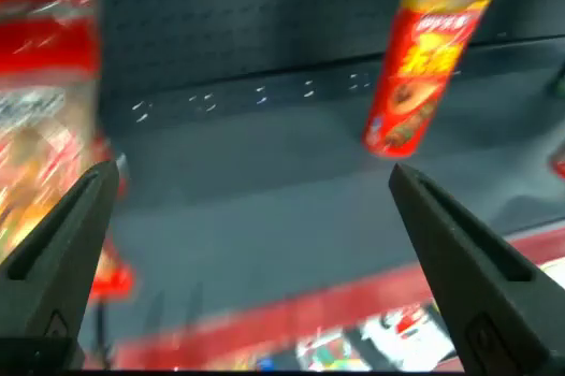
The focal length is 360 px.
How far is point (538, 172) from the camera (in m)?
0.403
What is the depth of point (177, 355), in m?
0.262
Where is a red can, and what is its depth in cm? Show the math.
Location: (416, 69)
Opposite edges: (387, 47), (449, 79)
Span in pixels = √((449 - 387)² + (79 - 47)²) = 70 px
Physical span ≈ 7.2 cm
Depth = focal length · physical span / span in pixels = 360 · 7.2 / 70 = 37.0 cm
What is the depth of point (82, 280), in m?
0.095
